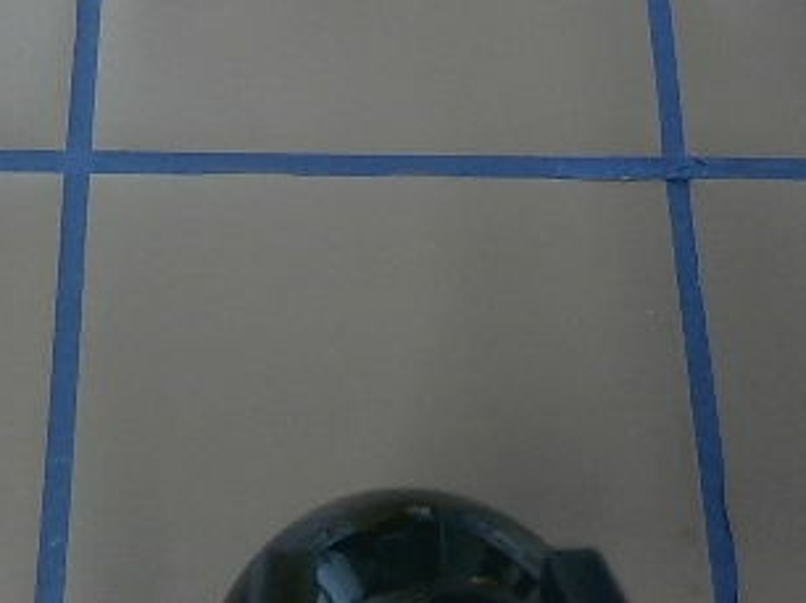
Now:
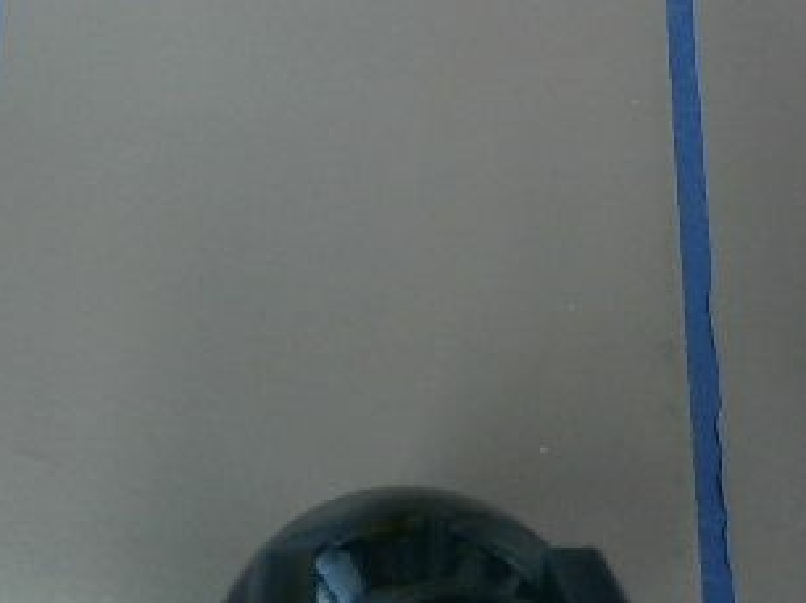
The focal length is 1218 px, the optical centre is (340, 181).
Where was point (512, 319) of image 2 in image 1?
[557, 513]
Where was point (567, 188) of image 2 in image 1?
[597, 391]
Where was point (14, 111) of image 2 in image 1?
[105, 333]
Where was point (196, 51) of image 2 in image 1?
[265, 273]
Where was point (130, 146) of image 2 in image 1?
[211, 362]
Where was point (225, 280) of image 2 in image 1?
[303, 485]
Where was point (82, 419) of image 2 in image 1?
out of view
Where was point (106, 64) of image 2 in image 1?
[186, 287]
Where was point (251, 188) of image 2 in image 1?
[321, 399]
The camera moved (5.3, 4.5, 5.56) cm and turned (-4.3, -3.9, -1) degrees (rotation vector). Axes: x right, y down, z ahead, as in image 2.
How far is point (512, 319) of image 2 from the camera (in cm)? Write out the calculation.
In image 1: (557, 513)
Lens distortion: small
Without the rotation = (557, 513) rotated by (4.3, 3.9, 1) degrees = (634, 425)
Disparity in x = 634 - 512 = 122 px
Pixels from centre = 634 - 340 = 294 px
Depth = (focal length * move right - pixels from centre * move ahead) / disparity = (1218 * 5.3 - 294 * 5.56) / 122 = (6455.4 - 1634.64) / 122 = 4820.76 / 122 = 39.5 cm
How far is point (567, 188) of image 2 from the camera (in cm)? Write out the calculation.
In image 1: (597, 391)
Lens distortion: small
Without the rotation = (597, 391) rotated by (4.3, 3.9, 1) degrees = (679, 306)
Disparity in y = 306 - 188 = 118 px
Pixels from centre = 306 - 181 = 125 px
Depth = (focal length * move down - pixels from centre * move ahead) / disparity = (1218 * 4.5 - 125 * 5.56) / 118 = (5481 - 695) / 118 = 4786 / 118 = 40.6 cm
